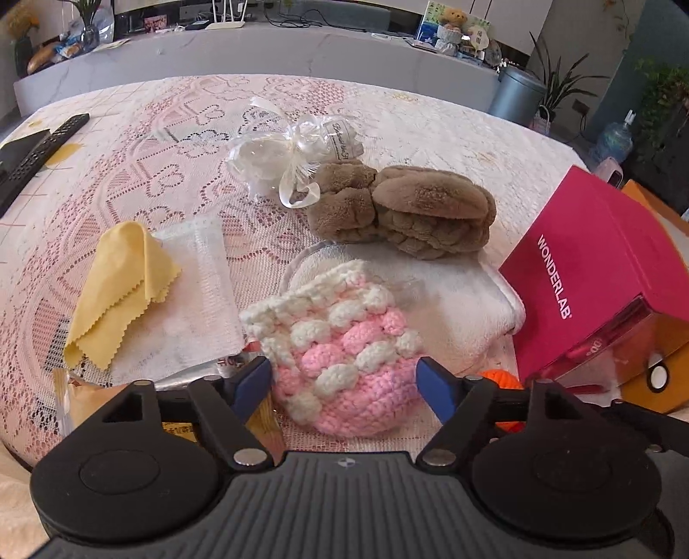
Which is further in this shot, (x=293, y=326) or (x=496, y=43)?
(x=496, y=43)

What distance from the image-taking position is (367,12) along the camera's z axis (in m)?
1.272

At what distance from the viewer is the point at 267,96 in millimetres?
382

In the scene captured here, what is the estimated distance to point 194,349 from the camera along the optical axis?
6.83 inches

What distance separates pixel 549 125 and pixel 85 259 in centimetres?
211.0

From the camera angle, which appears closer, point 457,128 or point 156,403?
point 156,403

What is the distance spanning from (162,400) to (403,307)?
161 mm

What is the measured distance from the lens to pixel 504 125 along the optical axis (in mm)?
494

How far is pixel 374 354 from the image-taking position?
15.4 centimetres

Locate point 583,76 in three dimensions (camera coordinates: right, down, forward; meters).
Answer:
(1.581, -1.406, 1.352)

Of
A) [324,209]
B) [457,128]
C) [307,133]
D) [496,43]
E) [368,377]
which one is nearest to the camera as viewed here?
[368,377]

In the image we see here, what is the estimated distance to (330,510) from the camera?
1.78 inches

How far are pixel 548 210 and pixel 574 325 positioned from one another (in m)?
0.086

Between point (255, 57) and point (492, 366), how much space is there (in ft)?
5.523

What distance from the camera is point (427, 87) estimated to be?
56.32 inches

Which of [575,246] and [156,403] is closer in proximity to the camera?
[156,403]

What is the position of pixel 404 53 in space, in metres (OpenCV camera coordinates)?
(0.287, -1.163, 1.281)

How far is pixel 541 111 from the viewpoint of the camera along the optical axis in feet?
4.628

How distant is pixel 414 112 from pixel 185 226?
1.240 feet

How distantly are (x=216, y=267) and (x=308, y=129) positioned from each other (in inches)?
4.86

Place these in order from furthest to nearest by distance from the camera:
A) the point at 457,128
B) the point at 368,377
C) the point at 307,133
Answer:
the point at 457,128 > the point at 307,133 > the point at 368,377

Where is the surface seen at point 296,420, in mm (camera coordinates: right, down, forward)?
(-25, 67, 151)

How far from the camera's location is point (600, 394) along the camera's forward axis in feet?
0.657
